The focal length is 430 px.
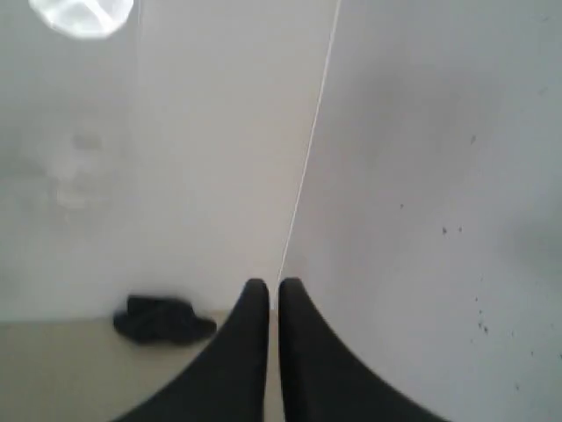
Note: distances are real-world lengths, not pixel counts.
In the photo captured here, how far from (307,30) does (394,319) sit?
0.548 metres

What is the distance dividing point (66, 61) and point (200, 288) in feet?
1.772

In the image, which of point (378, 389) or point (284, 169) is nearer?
point (378, 389)

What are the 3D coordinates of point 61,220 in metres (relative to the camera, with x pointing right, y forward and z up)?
(-0.395, 0.789, -0.050)

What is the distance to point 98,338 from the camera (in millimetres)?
865

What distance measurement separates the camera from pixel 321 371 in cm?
7.4

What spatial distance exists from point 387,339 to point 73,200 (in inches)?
23.26

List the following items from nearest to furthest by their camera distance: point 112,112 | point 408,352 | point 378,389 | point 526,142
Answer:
1. point 378,389
2. point 526,142
3. point 408,352
4. point 112,112

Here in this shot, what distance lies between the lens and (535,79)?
1.515ft

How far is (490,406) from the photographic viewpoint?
1.716ft

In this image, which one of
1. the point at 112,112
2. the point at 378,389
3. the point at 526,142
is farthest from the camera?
the point at 112,112

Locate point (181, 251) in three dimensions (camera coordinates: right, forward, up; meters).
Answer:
(-0.208, 0.920, -0.126)

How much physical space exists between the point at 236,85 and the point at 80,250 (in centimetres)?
43.0

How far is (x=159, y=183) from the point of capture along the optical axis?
834mm

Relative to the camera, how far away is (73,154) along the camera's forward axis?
2.462 feet

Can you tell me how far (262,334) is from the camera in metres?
0.088

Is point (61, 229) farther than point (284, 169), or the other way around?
point (284, 169)

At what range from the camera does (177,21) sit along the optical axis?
0.740m

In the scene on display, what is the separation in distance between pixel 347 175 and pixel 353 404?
748 mm

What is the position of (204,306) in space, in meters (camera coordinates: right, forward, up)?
(-0.175, 1.007, -0.264)

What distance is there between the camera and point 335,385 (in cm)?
6.9

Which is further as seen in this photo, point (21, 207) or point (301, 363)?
point (21, 207)

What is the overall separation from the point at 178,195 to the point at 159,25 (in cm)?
31.5
